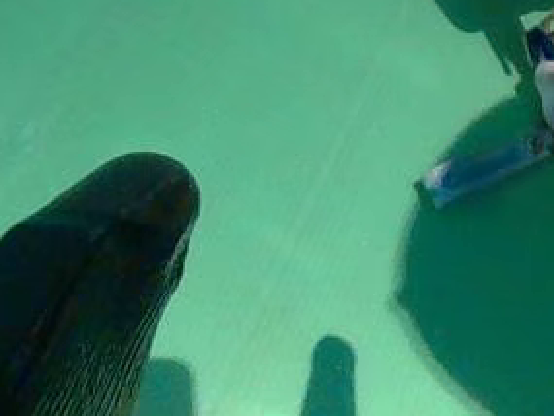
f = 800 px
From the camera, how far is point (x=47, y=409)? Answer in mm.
69 millimeters
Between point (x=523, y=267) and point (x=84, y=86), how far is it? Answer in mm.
179 millimeters
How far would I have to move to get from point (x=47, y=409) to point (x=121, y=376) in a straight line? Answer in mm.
20 millimeters
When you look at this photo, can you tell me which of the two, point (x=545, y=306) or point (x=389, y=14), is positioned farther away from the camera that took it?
Point (x=389, y=14)
